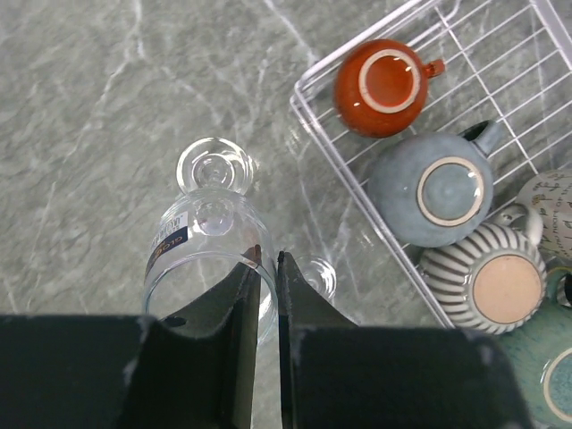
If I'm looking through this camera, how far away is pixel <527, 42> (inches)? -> Roughly 15.3 in from the viewpoint.
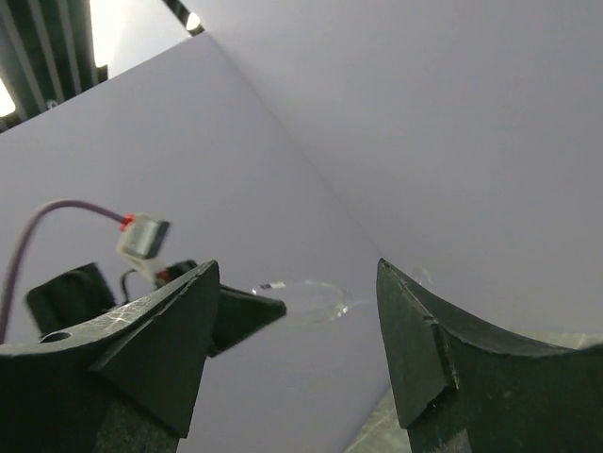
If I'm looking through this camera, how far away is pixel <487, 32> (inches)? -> Roughly 17.5 in from the viewpoint.
